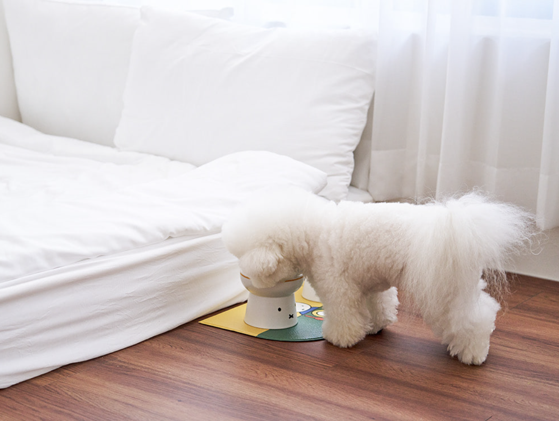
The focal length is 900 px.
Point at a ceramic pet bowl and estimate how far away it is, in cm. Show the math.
Pixel: (272, 303)
Endpoints: (244, 317), (302, 283)
Size in pixels = √((302 − 244)² + (317 − 283)²) = 67 px
True size ≈ 12.9 cm
Depth = focal length × true size / size in pixels = 900 × 12.9 / 67 = 173.3 cm
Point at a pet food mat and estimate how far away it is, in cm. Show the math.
Pixel: (289, 333)
Endpoints: (200, 322), (321, 321)
Size in pixels = √((321 − 200)² + (322 − 321)²) = 121 px
True size ≈ 23.7 cm
Depth = focal length × true size / size in pixels = 900 × 23.7 / 121 = 176.3 cm
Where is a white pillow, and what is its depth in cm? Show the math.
Pixel: (246, 92)
Endpoints: (128, 81), (369, 101)
Size in pixels = √((369 − 128)² + (101 − 81)²) = 242 px
True size ≈ 57.8 cm
Depth = focal length × true size / size in pixels = 900 × 57.8 / 242 = 215.0 cm
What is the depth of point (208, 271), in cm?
179.0
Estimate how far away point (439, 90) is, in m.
2.111
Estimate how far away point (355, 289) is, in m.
1.620
